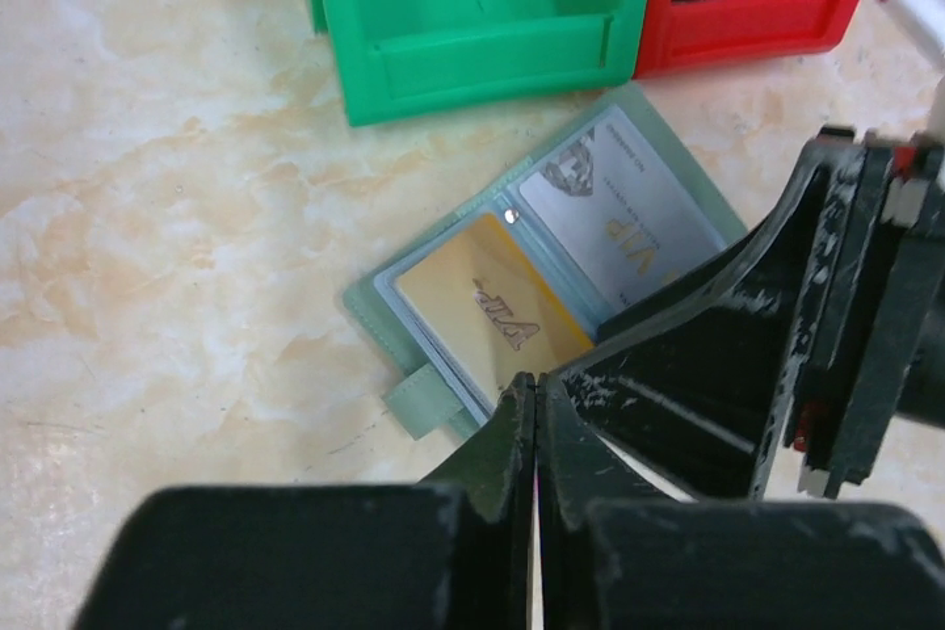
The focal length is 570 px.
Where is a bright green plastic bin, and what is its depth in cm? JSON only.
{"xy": [432, 55], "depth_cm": 20.1}
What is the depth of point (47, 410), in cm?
18.9
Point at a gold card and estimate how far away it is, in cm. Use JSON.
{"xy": [491, 311], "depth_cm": 22.9}
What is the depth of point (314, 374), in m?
0.215
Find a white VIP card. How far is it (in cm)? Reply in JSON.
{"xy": [614, 206], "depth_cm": 24.6}
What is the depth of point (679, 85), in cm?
28.3
